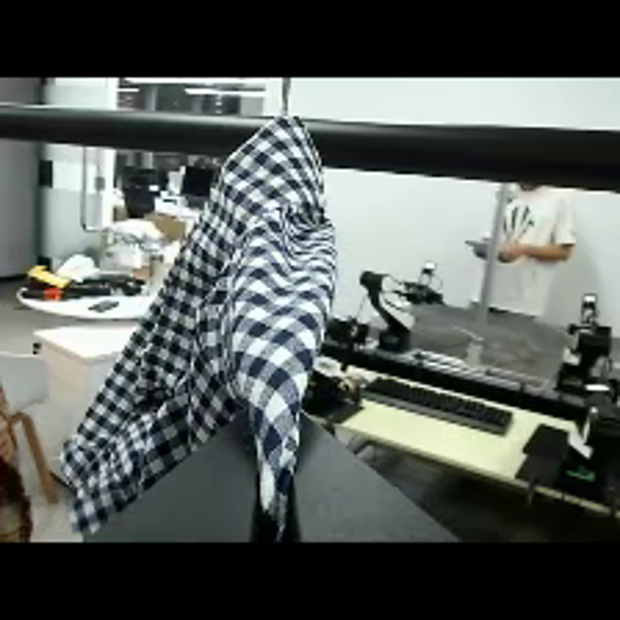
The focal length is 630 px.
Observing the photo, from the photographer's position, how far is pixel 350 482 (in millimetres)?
125

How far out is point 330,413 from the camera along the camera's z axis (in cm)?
202.1

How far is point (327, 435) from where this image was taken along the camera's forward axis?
0.491 ft

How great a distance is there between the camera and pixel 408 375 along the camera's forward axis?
2351mm

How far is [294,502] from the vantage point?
0.12 meters

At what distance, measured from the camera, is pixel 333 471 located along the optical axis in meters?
0.13

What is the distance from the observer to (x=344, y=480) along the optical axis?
12.7 centimetres
